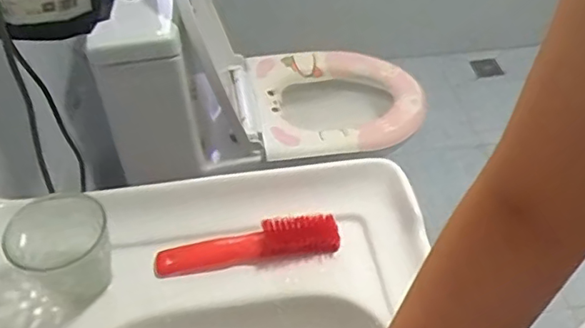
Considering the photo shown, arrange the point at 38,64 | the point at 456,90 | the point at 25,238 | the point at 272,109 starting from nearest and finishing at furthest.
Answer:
1. the point at 25,238
2. the point at 38,64
3. the point at 272,109
4. the point at 456,90

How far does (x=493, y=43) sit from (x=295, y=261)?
5.934 ft

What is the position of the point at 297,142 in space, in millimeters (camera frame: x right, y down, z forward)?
(11, -47, 1248)

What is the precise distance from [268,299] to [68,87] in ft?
2.748

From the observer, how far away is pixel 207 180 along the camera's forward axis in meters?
0.633

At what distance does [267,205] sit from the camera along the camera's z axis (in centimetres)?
63.1

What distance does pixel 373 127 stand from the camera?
1.278m

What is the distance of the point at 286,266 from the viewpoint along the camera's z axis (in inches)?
23.57

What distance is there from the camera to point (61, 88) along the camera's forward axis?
121.3cm

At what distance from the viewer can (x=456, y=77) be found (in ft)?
7.130

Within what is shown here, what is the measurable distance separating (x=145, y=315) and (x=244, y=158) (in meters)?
0.689

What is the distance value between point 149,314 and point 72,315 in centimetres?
7.6

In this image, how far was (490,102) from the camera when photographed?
1883 millimetres

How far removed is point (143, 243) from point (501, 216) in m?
0.412

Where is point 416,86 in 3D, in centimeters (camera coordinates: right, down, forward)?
(30.2, -18.8, 138.5)

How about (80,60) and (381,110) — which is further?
(381,110)

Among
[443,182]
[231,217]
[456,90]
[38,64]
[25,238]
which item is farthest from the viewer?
[456,90]

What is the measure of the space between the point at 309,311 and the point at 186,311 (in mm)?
123

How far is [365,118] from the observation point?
54.58 inches

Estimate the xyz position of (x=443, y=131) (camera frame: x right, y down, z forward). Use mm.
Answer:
(479, -103, 1801)

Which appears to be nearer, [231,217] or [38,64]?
[231,217]

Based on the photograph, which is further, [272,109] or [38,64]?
[272,109]

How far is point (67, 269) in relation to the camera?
0.511m
